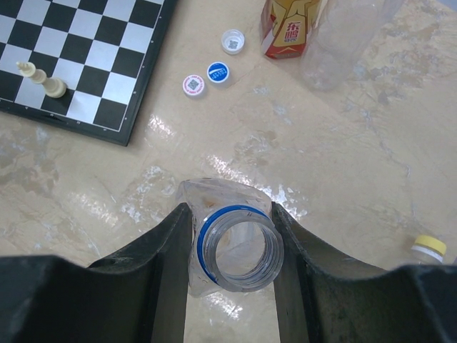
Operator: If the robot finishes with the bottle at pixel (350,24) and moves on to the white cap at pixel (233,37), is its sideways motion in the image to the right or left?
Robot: left
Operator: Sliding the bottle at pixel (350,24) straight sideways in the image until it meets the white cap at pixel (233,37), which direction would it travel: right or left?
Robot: left
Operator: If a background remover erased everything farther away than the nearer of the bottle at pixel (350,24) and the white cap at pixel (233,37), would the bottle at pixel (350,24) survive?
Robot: yes
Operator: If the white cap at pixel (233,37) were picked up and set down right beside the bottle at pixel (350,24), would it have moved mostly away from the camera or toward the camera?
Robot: toward the camera
